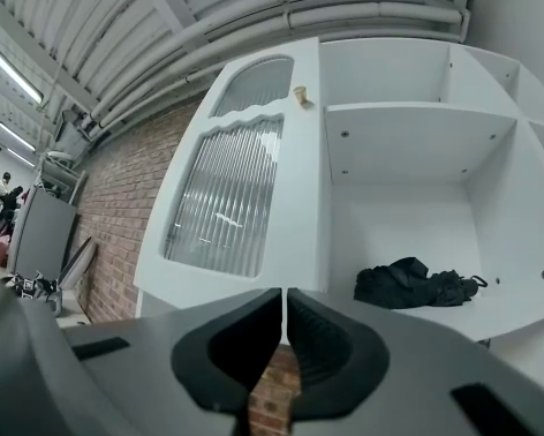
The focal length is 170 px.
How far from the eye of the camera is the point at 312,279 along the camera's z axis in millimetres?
155

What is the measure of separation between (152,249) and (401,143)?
0.482 meters

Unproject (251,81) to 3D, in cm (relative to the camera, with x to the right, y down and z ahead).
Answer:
(-5.5, -33.4, 35.4)

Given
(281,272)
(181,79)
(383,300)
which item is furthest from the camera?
(181,79)

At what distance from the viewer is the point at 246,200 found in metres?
0.233

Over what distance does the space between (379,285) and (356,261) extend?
90mm

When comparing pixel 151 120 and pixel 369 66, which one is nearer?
pixel 369 66

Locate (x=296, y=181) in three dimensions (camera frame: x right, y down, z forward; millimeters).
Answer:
(29, -42, 196)

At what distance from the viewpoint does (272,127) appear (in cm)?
25.7

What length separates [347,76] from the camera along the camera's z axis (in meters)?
0.404

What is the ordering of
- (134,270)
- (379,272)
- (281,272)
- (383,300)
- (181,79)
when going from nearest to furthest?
(281,272) < (383,300) < (379,272) < (134,270) < (181,79)

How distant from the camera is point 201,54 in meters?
0.831

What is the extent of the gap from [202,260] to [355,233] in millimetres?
331

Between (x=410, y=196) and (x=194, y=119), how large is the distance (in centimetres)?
55.7

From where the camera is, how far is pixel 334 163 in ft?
1.204

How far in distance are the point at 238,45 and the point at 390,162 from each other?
115.8cm

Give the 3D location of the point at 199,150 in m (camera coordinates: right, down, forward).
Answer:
(-0.140, -0.127, 0.308)

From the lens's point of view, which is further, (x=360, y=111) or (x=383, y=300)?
(x=383, y=300)

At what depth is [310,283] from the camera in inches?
6.09

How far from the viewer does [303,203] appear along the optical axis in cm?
18.4

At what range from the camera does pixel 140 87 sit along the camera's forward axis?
108.3cm

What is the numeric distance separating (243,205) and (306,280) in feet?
0.415

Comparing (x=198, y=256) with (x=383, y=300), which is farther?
(x=383, y=300)
